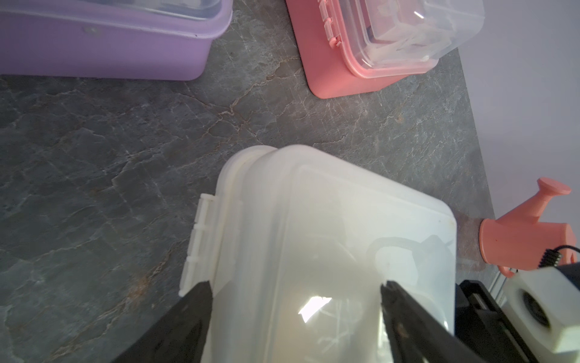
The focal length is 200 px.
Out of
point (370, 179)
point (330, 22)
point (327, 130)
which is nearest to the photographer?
point (370, 179)

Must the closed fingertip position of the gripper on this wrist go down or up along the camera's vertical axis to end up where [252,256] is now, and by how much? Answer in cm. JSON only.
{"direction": "up", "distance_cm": 2.2}

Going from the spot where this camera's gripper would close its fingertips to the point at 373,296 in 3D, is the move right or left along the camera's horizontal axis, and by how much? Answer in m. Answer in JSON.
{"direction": "right", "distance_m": 0.040}

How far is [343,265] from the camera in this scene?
93 mm

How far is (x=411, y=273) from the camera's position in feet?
0.374

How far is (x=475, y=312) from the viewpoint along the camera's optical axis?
0.156 meters

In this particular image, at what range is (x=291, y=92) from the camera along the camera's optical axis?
0.230m

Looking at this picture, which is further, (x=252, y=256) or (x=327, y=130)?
(x=327, y=130)

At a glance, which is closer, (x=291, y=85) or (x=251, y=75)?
(x=251, y=75)

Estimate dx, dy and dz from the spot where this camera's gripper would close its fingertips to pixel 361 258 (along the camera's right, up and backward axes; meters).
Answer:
(0.033, 0.014, -0.003)

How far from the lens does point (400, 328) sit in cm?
8.0

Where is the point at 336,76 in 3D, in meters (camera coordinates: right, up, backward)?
(0.044, 0.096, -0.203)

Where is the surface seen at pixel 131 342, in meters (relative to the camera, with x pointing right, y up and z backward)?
(-0.114, -0.109, -0.144)

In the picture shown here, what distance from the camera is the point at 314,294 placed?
0.281 feet

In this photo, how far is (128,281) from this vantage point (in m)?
0.146

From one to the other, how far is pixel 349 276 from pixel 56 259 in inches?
7.11

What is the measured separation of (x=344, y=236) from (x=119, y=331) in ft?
0.556

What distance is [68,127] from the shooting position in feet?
0.449

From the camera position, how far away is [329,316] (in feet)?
0.290

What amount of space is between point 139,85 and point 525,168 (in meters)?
0.715

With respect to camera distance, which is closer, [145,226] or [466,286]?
[145,226]

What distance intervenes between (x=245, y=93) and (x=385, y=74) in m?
0.140

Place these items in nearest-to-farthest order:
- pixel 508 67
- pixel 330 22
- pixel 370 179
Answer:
pixel 370 179 < pixel 330 22 < pixel 508 67

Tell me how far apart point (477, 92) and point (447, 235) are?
1.777 ft

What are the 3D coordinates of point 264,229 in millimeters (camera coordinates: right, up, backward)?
(-11, -19, -81)

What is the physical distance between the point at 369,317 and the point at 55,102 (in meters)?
0.226

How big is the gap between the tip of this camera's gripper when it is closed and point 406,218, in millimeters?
73
